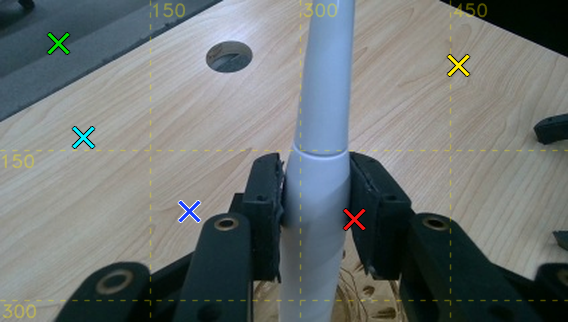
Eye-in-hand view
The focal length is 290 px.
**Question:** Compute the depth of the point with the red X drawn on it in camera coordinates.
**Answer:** About 9.3 centimetres.

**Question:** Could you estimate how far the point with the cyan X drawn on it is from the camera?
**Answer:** About 25.8 centimetres.

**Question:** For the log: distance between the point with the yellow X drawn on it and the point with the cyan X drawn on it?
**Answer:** About 37.1 centimetres.

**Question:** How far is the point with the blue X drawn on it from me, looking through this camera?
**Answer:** About 22.3 centimetres.

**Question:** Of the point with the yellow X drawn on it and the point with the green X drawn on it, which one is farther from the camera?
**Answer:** The point with the green X drawn on it.

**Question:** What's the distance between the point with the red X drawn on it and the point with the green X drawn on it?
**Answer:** About 153.9 centimetres.

